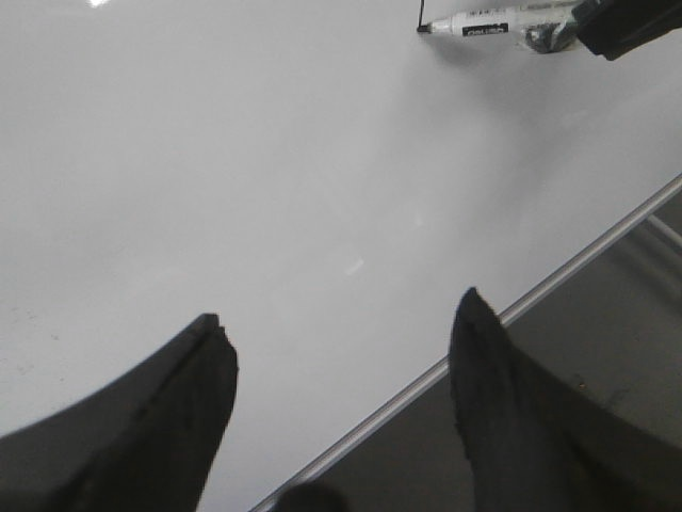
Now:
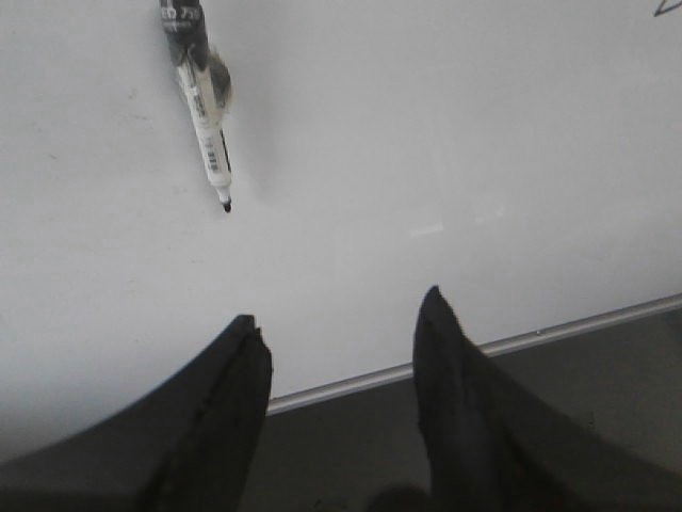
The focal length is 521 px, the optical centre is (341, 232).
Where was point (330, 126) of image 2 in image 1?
[158, 247]
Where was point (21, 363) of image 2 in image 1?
out of view
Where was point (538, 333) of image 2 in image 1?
hidden
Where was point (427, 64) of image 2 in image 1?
[227, 155]
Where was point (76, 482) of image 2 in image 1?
on the gripper
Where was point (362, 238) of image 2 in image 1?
[244, 335]
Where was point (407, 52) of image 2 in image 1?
[202, 153]
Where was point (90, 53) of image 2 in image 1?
out of view
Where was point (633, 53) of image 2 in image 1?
[418, 73]
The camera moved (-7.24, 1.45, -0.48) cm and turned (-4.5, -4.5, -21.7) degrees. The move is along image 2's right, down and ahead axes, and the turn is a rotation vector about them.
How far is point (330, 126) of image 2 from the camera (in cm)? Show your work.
Same point in image 1: (158, 247)
Lens distortion: small
Without the rotation = (158, 247) rotated by (4.5, 4.5, 21.7) degrees = (216, 147)
Disparity in x = 216 − 330 = -114 px
Pixels from centre = 216 − 341 = -125 px
Depth = (focal length × move right − pixels from centre × move ahead) / disparity = (521 × (-7.24) − (-125) × (-0.48)) / (-114) = (-3772.04 − 60) / (-114) = -3832.04 / (-114) = 33.6 cm
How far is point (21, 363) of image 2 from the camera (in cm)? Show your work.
Same point in image 1: out of view, so can't triangulate
Depth ≈ 38.3 cm
